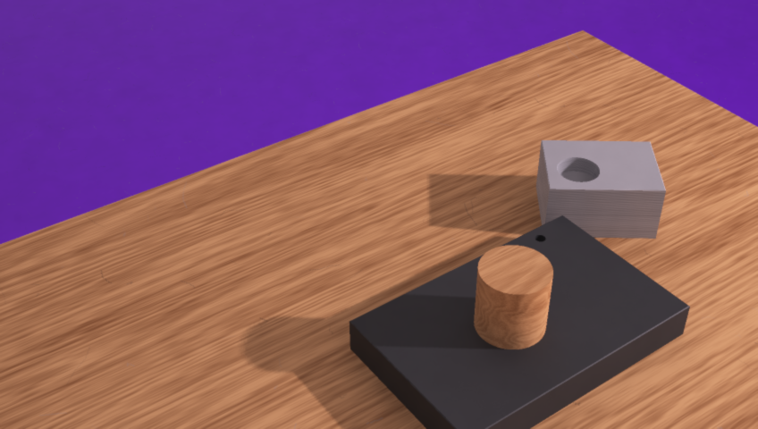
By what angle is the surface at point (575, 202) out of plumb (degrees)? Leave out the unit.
0
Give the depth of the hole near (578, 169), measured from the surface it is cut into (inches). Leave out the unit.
0.4
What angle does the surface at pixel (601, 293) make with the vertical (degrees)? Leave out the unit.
90
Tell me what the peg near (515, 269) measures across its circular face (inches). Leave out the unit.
1.5
